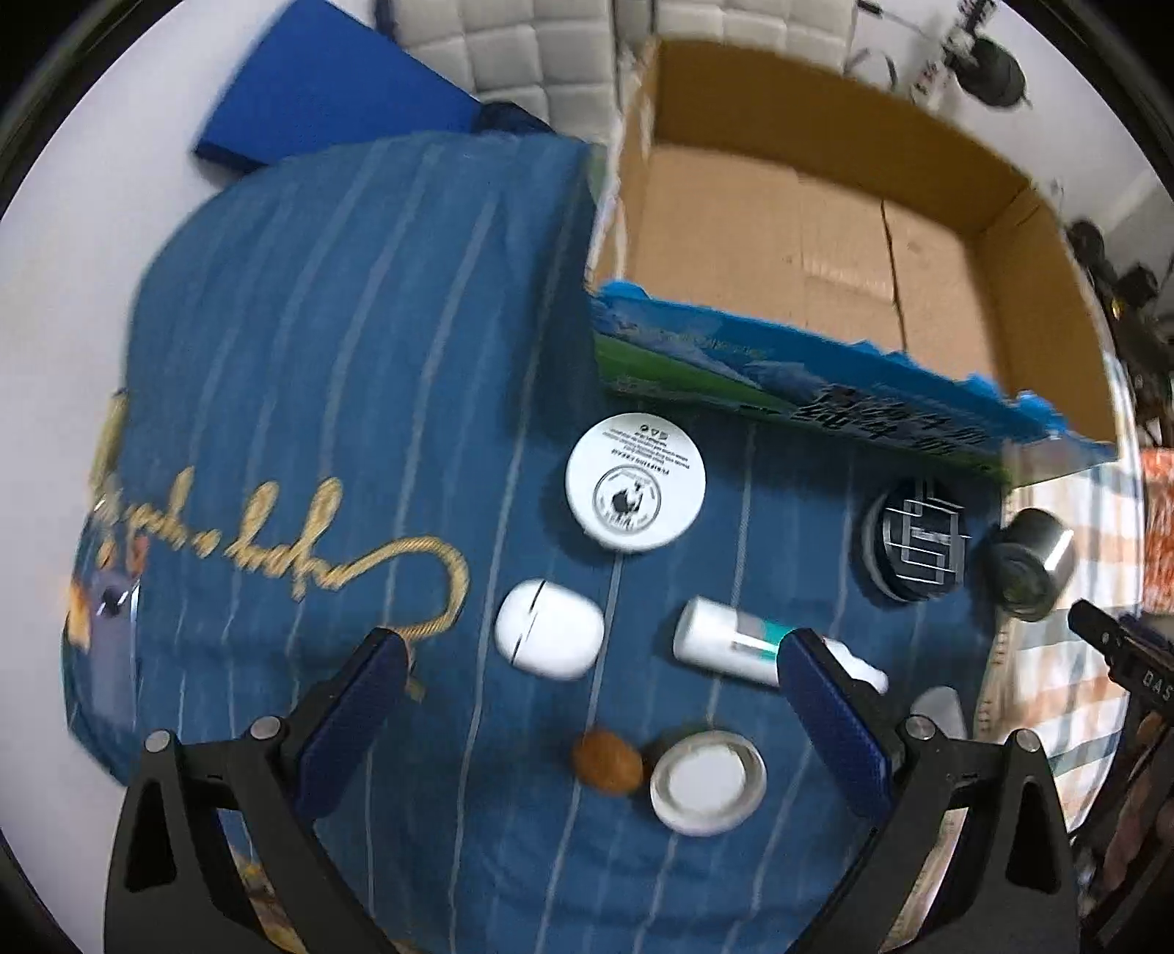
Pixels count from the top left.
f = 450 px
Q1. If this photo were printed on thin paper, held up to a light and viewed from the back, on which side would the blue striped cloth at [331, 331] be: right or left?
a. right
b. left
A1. a

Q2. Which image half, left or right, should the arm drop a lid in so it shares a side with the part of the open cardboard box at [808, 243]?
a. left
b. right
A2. b

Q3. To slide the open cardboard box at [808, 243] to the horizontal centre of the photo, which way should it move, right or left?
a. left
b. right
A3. a

